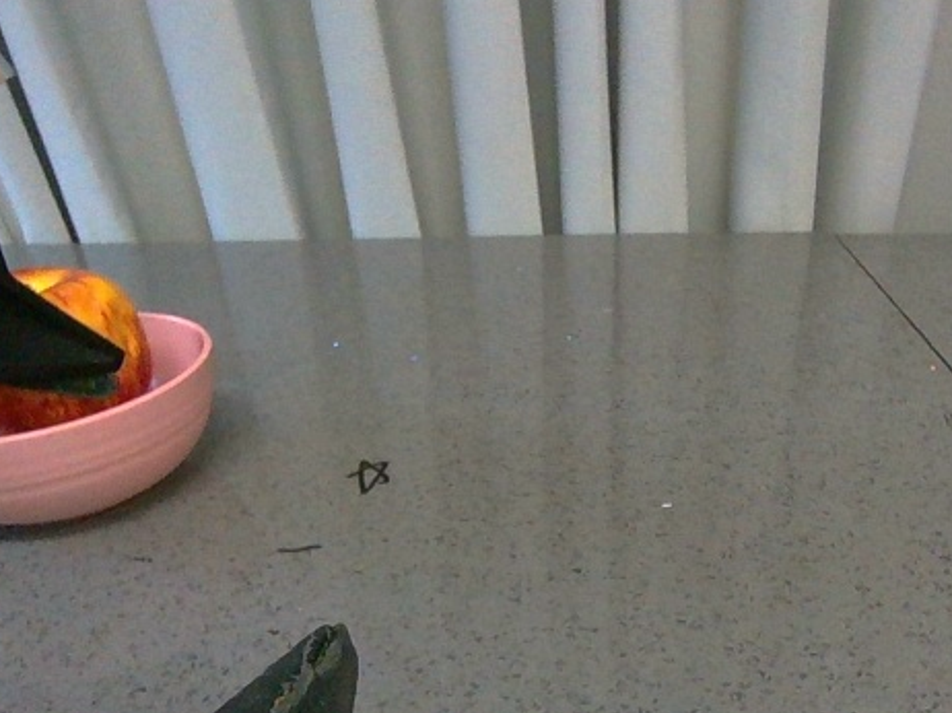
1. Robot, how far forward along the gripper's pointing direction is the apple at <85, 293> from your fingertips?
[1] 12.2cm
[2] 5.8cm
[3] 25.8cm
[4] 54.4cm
[3]
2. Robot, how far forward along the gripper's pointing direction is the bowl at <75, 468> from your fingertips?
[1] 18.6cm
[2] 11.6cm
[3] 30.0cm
[1]
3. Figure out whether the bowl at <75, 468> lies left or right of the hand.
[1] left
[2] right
[1]
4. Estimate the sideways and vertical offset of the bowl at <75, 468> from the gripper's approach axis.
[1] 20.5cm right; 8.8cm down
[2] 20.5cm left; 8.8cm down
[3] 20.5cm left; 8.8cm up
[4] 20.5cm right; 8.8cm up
[2]
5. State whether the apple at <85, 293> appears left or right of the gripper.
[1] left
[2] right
[1]
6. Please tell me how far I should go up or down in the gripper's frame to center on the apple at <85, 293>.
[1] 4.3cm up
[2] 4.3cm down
[2]
